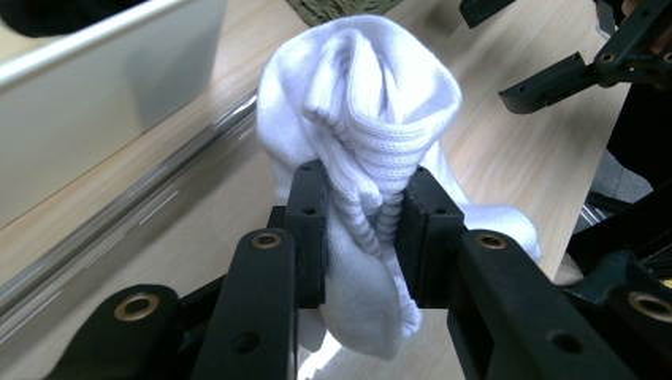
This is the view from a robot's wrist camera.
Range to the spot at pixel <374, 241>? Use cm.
Around 9.6 cm.
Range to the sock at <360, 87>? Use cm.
Around 8.7 cm.
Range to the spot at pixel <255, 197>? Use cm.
Around 16.9 cm.
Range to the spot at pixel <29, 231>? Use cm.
Around 13.3 cm.
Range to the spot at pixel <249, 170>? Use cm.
Around 17.3 cm.
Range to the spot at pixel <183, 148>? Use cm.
Around 16.4 cm.
